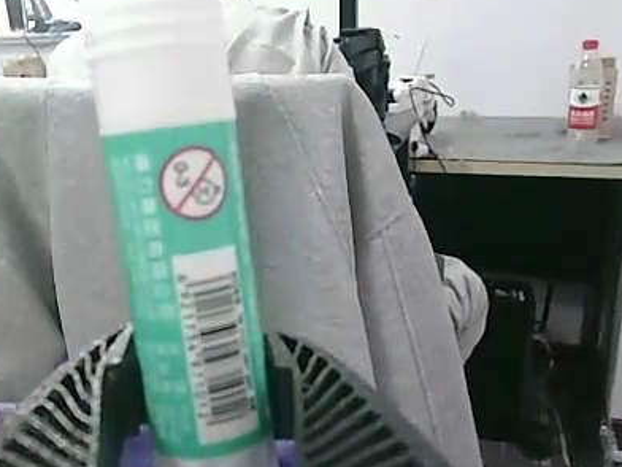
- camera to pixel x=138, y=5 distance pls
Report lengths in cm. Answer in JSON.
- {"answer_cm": 10.2}
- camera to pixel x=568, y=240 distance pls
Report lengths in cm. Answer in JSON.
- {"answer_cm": 159.0}
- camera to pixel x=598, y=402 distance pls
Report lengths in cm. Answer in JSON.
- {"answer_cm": 166.5}
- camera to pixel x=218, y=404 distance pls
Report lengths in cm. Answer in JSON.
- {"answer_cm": 11.9}
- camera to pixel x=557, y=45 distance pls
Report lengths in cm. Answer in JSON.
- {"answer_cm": 161.0}
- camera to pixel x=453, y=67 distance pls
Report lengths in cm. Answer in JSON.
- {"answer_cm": 170.6}
